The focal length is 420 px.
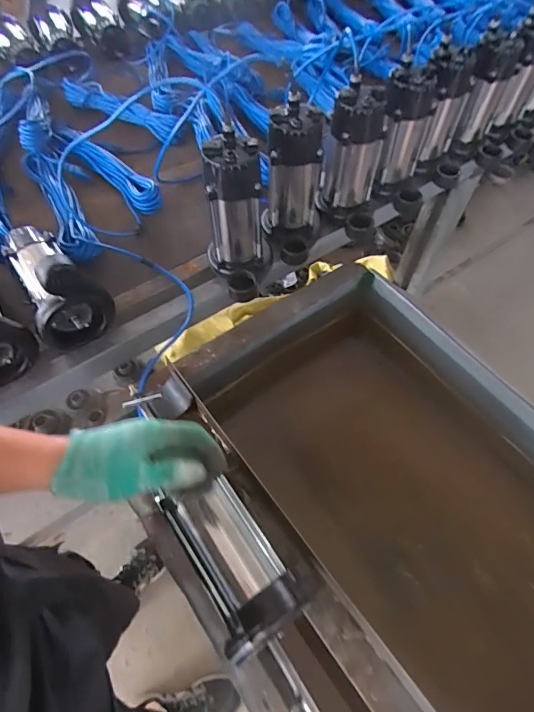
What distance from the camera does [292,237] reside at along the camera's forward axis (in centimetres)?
78.0

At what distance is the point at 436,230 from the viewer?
119.7 cm

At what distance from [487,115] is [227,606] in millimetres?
1064

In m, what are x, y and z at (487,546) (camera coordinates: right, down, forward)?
(0.384, 0.332, 0.731)

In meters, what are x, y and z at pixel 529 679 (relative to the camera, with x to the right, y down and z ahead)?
(0.395, 0.488, 0.632)

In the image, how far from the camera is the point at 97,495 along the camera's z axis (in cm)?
36.7

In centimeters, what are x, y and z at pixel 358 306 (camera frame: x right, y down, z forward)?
(17.8, -9.6, 82.1)

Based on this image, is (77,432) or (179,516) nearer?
(77,432)

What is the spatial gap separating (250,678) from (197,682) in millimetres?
749

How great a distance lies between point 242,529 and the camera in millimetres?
499

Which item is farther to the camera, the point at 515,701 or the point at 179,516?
the point at 515,701

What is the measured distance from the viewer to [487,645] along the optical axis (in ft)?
2.21

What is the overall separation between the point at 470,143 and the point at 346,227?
398 mm

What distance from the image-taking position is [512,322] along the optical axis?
82.62 inches

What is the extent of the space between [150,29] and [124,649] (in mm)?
1717

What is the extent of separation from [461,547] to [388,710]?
1.140 feet

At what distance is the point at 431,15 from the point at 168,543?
1.30 meters

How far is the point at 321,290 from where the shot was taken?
0.77m

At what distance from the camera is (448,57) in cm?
77.3

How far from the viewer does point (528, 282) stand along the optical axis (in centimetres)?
203.0

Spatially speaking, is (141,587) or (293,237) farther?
(141,587)

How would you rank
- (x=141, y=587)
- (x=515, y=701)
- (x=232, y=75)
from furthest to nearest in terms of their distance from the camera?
1. (x=141, y=587)
2. (x=232, y=75)
3. (x=515, y=701)

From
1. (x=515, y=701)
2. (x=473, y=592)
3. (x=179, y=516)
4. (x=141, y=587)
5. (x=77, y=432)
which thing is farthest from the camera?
(x=141, y=587)
